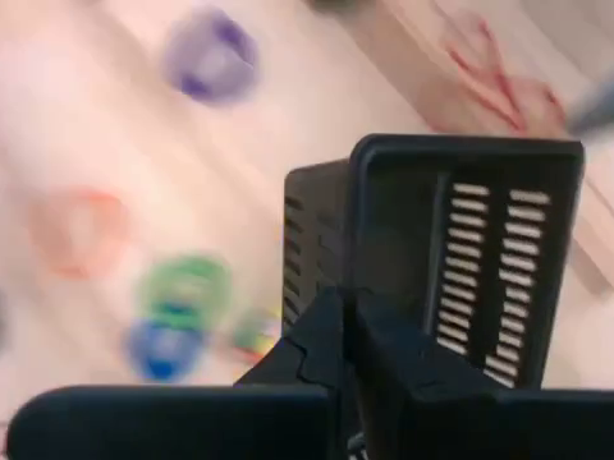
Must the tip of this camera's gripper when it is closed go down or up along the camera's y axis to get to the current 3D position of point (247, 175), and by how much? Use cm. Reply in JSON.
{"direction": "up", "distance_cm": 5.6}

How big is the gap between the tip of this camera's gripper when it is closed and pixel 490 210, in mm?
75

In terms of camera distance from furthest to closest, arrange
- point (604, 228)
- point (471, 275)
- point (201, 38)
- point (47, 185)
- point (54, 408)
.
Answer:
point (47, 185), point (201, 38), point (604, 228), point (471, 275), point (54, 408)

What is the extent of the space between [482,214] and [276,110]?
0.539ft

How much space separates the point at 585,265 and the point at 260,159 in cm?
21.8

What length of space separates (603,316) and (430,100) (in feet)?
0.570

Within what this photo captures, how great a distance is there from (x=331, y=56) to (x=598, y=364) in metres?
0.259

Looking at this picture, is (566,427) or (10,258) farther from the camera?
(10,258)

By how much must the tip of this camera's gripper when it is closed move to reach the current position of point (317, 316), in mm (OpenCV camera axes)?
(-9, -2, -24)

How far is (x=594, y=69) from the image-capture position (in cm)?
24.6

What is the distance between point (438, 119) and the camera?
10.25 inches

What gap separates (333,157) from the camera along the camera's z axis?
27.1 centimetres

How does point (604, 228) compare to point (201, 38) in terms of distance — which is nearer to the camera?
point (604, 228)

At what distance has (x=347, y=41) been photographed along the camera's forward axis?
0.265 m

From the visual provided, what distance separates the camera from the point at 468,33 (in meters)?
0.254

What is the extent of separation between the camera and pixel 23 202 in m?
0.304

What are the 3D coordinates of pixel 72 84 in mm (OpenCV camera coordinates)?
(-166, -103, 292)

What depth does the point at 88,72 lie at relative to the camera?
290 mm

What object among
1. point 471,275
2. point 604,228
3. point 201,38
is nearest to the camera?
point 471,275

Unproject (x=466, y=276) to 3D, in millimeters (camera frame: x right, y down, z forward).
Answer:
(63, 18, 162)

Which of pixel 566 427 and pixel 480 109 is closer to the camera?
pixel 566 427

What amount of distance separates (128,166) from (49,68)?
9.1 cm

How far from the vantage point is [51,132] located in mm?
297

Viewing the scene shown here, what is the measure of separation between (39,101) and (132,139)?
77 millimetres

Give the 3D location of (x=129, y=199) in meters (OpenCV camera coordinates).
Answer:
(-0.125, -0.021, 0.292)

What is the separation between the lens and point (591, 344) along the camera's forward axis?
257 mm

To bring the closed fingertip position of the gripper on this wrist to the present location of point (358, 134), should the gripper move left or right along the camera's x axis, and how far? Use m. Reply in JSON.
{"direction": "right", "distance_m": 0.022}
